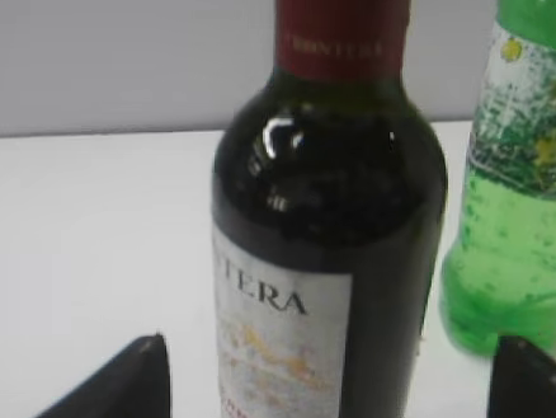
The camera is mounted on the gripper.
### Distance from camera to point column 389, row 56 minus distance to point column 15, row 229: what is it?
-23.6 cm

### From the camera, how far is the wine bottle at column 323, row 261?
13.9 cm

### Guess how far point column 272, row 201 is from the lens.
13.8 cm

